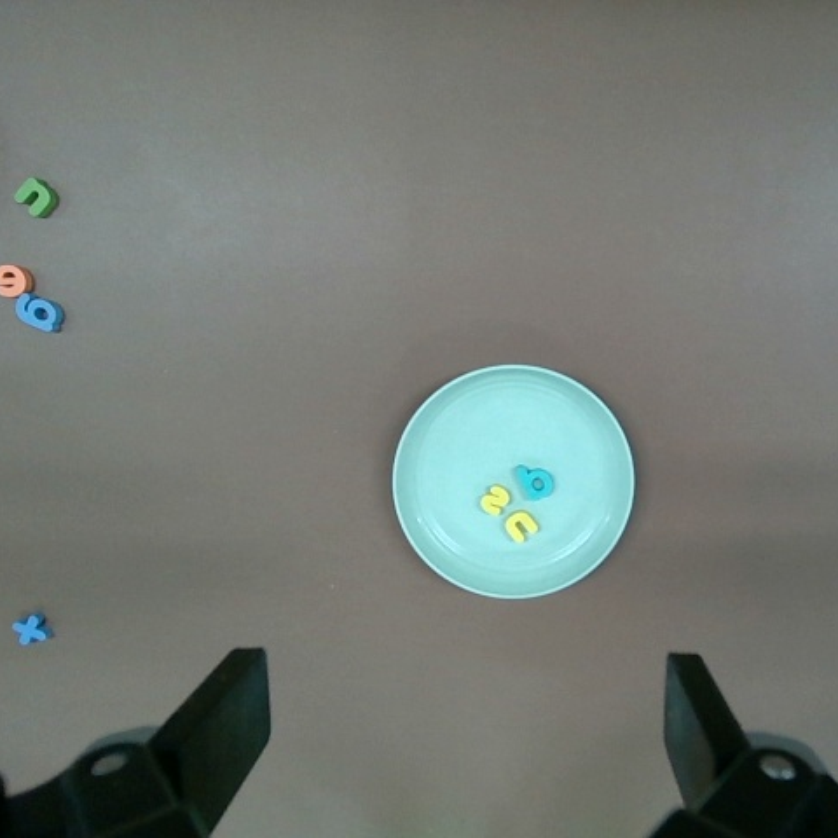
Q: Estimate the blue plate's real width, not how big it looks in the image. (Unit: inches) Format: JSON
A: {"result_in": 7.8}
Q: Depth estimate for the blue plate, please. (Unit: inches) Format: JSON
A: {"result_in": 22.6}
